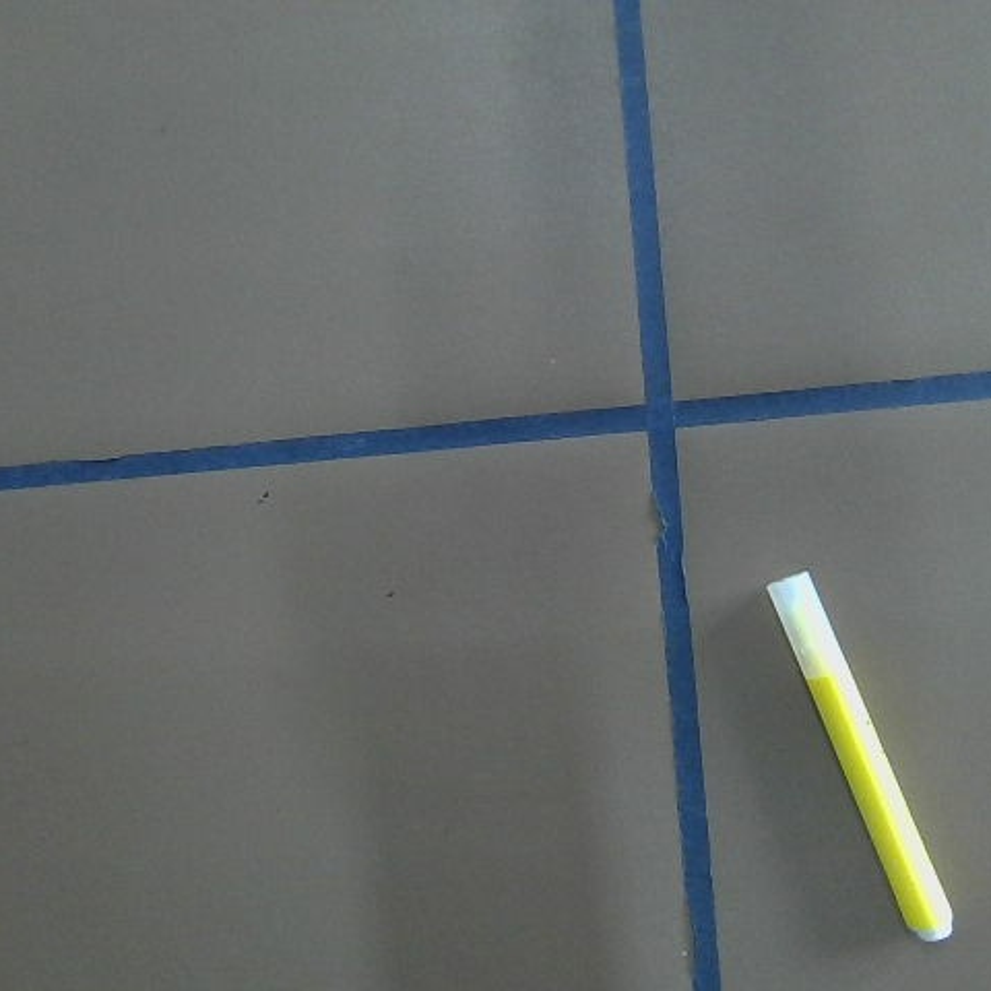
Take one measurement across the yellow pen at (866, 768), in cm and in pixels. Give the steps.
Physical size ≈ 13.5 cm
Edges: (788, 579), (939, 941)
Size in pixels = sqrt((939 - 788)^2 + (941 - 579)^2) = 392 px
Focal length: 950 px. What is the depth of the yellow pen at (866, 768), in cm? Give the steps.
Distance = focal length * physical size / size in pixels = 950 * 13.5 / 392 = 32.7 cm
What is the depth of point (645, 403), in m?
0.362
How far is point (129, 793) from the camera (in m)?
0.386
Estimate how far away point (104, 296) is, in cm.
39.8
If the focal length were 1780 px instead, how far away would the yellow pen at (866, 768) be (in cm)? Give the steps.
Distance = focal length * physical size / size in pixels = 1780 * 13.5 / 392 = 61.3 cm
